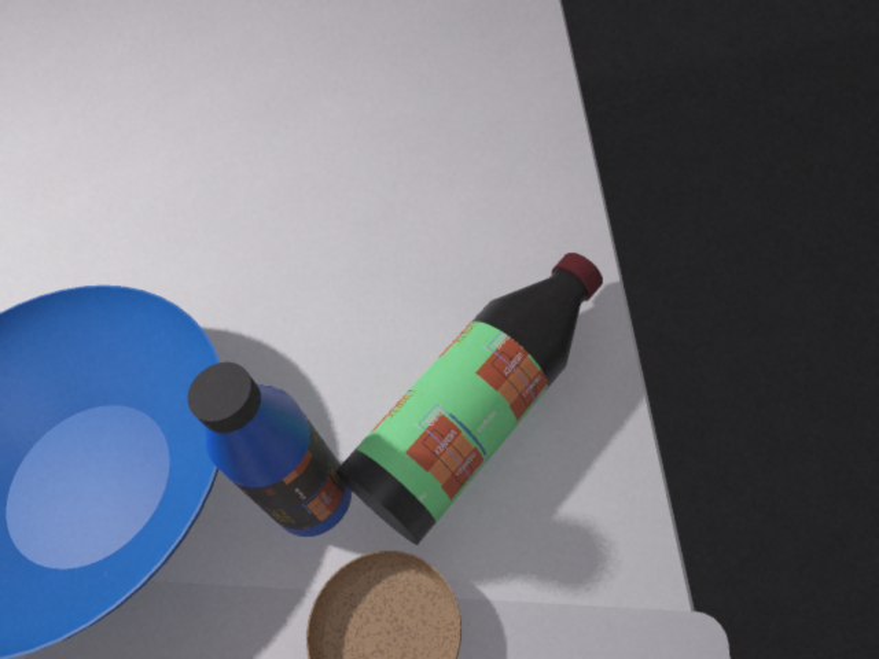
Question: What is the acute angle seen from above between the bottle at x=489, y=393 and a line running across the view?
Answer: Roughly 49 degrees.

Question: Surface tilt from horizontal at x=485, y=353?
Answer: Roughly 2 degrees.

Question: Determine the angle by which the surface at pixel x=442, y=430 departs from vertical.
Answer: Roughly 68 degrees.

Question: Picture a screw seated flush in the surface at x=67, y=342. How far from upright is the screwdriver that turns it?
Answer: Roughly 41 degrees.

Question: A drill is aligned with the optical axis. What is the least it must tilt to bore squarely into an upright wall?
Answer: Roughly 57 degrees.

